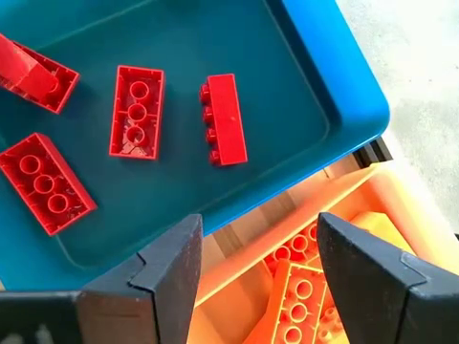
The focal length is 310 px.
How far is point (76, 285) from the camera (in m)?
0.213
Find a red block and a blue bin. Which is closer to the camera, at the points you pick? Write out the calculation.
Red block: pixel (32, 165), depth ≈ 21.5 cm
Blue bin: pixel (279, 42), depth ≈ 26.9 cm
Comparison: 21.5 < 26.9
Answer: red block
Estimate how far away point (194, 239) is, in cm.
8.9
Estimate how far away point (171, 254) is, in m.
0.074
